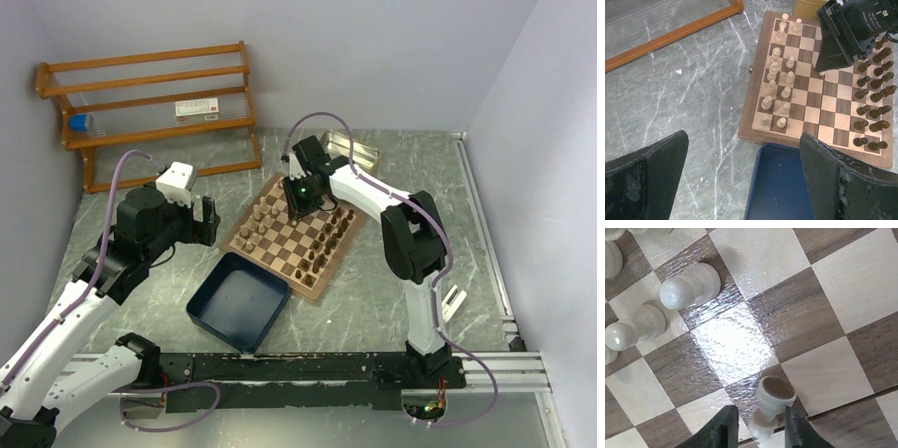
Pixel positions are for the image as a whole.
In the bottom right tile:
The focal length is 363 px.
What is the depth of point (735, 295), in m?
0.149
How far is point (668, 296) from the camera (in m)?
0.127
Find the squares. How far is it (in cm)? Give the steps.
Pixel: (883, 277)
Edges: (849, 244), (884, 317)
Apparent span = √((884 − 849)² + (317 − 244)²) = 81 px
Actual span ≈ 2.9 cm
Depth = focal length × actual span ÷ apparent span = 363 × 2.9 ÷ 81 = 13.0 cm
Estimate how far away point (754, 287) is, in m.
0.146
